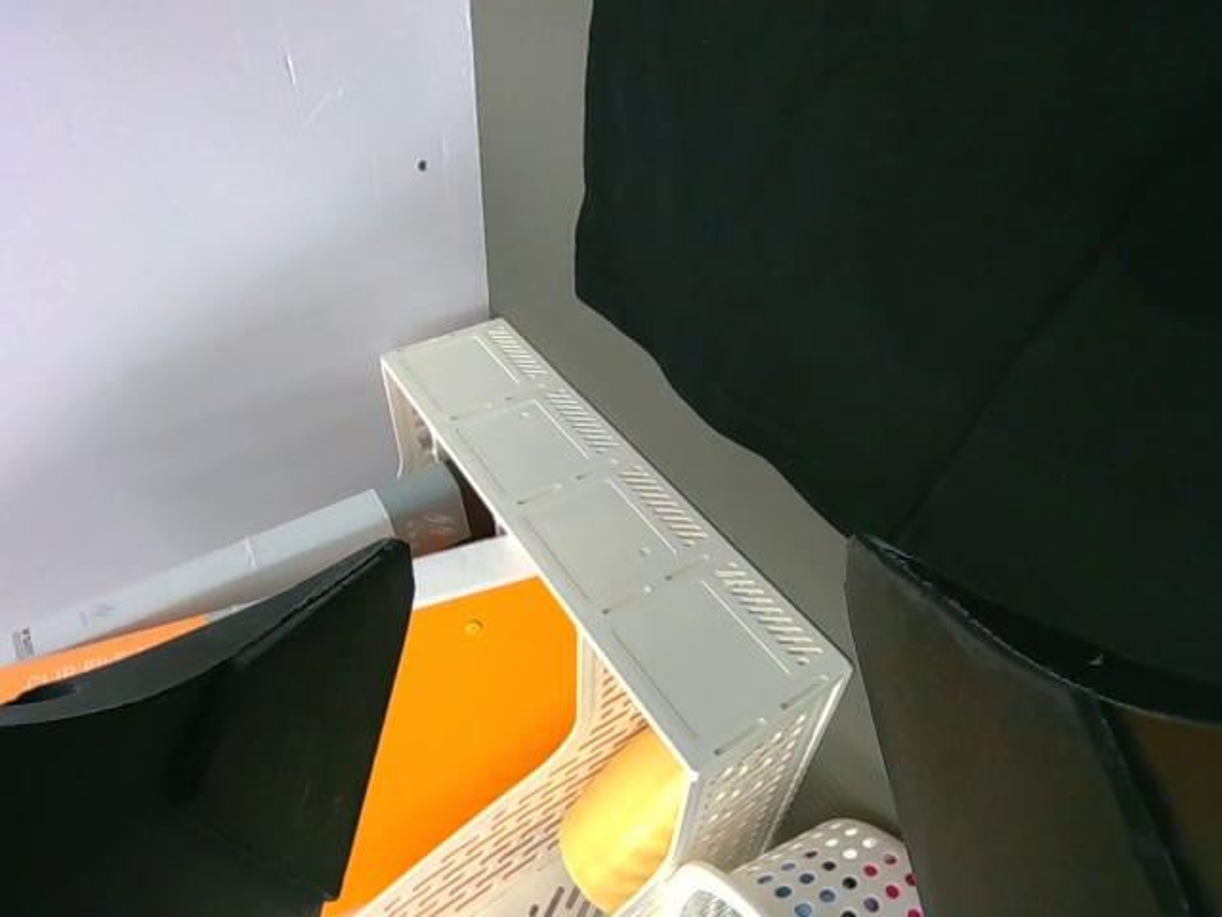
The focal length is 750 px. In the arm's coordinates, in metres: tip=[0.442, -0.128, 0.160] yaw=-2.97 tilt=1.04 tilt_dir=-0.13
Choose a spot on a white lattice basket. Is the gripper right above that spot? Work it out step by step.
White lattice basket: at (575, 461)
Spot straight below the gripper: (1037, 380)
Gap right in the image ≈ -0.210 m
Gap up in the image ≈ -0.137 m
Image right, in the arm's axes = (cos(yaw), sin(yaw)) = (cos(-2.97), sin(-2.97)) = (-0.985, -0.171)
Image up, in the arm's axes = (-sin(yaw), cos(yaw)) = (0.171, -0.985)
Move = gap right × image right + gap up × image up = -0.210 × (-0.985, -0.171) + (-0.137) × (0.171, -0.985) = (0.183, 0.171) m
New position = tip + move = (0.442, -0.128) + (0.183, 0.171) = (0.625, 0.043) m
Length of the move = √(0.183² + 0.171²) = 0.250 m
Lined up (within 0.02 m)? 0.250 ≥ 0.02, so no
